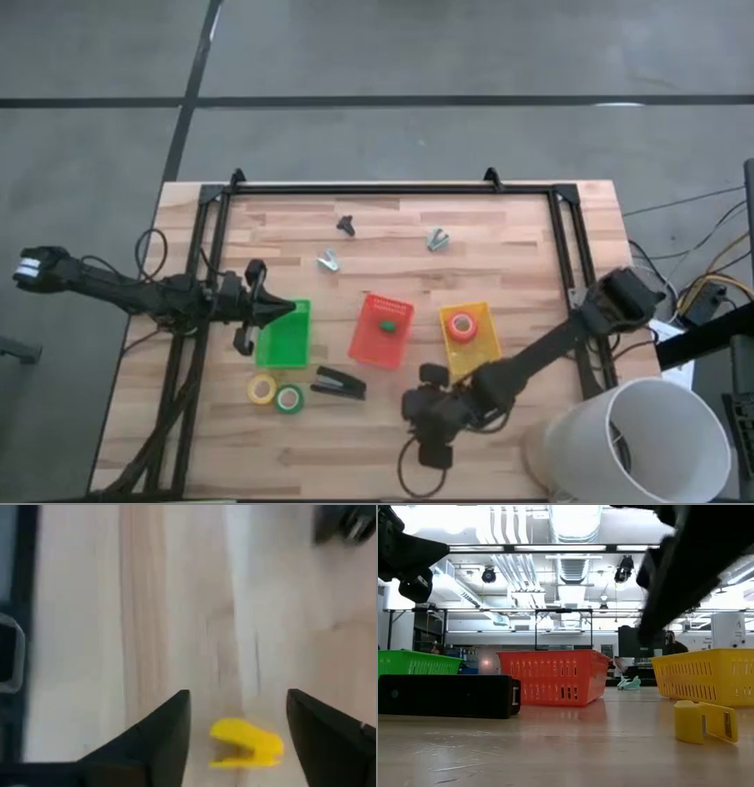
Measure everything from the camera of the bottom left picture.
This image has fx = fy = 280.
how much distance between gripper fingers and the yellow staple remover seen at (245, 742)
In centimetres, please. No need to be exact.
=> 4
